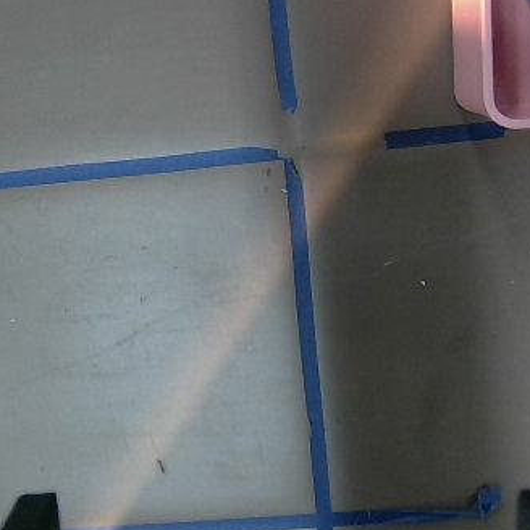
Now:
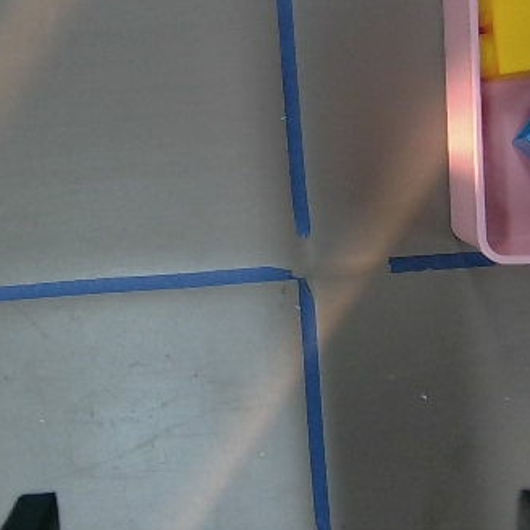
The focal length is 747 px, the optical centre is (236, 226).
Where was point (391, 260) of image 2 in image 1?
[387, 135]
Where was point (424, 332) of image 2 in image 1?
[423, 213]
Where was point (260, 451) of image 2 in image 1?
[248, 345]
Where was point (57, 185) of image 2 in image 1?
[12, 61]
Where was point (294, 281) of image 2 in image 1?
[280, 162]
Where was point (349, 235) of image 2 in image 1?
[340, 108]
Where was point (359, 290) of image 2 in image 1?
[351, 169]
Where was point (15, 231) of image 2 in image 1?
out of view
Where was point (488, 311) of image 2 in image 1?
[494, 188]
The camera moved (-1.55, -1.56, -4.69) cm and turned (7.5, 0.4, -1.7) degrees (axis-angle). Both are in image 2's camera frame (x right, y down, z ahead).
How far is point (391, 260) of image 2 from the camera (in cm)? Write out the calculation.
Match in image 1: (387, 135)
Lens distortion: small
With the camera's turn undone = (387, 135) rotated by (-7.5, -0.4, 1.7) degrees = (382, 238)
Shift in y = 238 - 260 = -22 px
Pixels from centre = 238 - 226 = 12 px
Depth = (focal length * move down - pixels from centre * move ahead) / shift = (747 * (-1.56) - 12 * (-4.69)) / (-22) = (-1165.32 - (-56.28)) / (-22) = -1109.04 / (-22) = 50.4 cm
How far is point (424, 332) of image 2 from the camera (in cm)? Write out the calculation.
Match in image 1: (423, 213)
Lens distortion: small
With the camera's turn undone = (423, 213) rotated by (-7.5, -0.4, 1.7) degrees = (418, 317)
Shift in y = 317 - 332 = -15 px
Pixels from centre = 317 - 226 = 91 px
Depth = (focal length * move down - pixels from centre * move ahead) / shift = (747 * (-1.56) - 91 * (-4.69)) / (-15) = (-1165.32 - (-426.79)) / (-15) = -738.53 / (-15) = 49.2 cm
